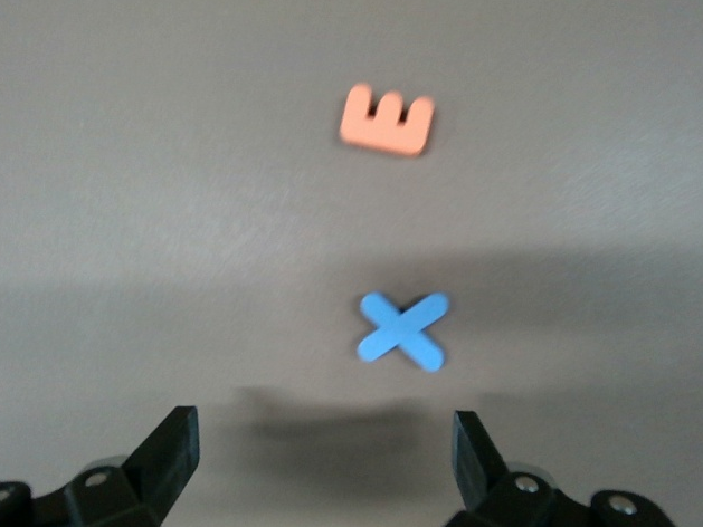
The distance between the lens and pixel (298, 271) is 172 mm.
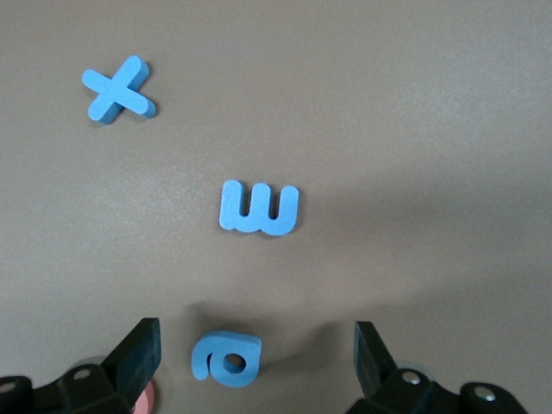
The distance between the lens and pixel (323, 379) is 167 mm.
